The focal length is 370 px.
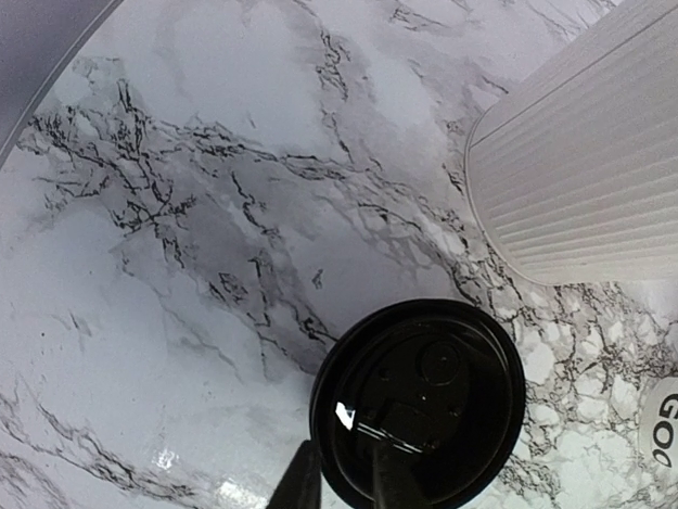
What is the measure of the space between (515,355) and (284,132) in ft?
0.446

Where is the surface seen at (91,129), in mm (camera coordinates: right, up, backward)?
(-117, 60, -140)

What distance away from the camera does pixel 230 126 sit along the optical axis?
0.151 meters

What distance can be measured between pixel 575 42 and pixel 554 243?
7.7 centimetres

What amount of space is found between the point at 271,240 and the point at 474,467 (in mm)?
127

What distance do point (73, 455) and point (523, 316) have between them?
0.231 metres

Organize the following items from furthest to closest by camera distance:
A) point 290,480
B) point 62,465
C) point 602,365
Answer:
point 602,365 → point 62,465 → point 290,480

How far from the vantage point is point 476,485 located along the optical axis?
123 millimetres

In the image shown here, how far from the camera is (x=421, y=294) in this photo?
15.8 centimetres

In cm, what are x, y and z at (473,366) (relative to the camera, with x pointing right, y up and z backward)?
(5.5, -4.5, -13.8)

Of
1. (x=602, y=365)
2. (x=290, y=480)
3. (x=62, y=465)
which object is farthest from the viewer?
(x=602, y=365)

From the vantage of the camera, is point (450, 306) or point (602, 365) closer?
point (450, 306)

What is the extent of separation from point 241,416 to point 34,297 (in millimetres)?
111

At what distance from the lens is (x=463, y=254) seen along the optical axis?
0.535 ft

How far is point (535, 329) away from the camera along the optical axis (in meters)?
0.166

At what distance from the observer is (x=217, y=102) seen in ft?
0.496

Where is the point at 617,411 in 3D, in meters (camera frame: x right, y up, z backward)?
(0.180, -0.100, -0.173)

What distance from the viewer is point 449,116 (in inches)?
6.69

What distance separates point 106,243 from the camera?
137mm

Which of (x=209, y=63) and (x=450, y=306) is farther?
(x=209, y=63)

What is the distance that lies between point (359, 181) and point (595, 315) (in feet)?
0.510

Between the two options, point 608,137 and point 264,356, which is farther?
point 264,356

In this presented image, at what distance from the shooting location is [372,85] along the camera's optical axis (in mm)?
165
